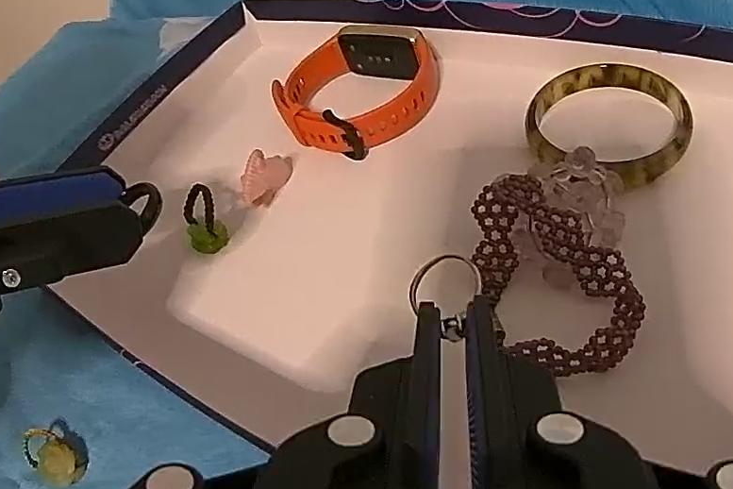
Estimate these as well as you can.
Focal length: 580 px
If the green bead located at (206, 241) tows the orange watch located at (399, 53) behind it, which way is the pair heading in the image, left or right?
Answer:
Left
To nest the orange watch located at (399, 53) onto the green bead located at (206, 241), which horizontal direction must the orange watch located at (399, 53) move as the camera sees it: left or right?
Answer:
Left
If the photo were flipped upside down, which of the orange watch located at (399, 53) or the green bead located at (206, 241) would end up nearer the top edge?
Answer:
The green bead
